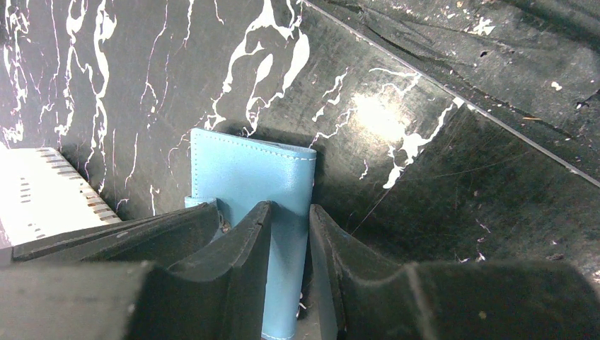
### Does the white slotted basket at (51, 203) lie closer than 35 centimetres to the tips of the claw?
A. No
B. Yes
B. Yes

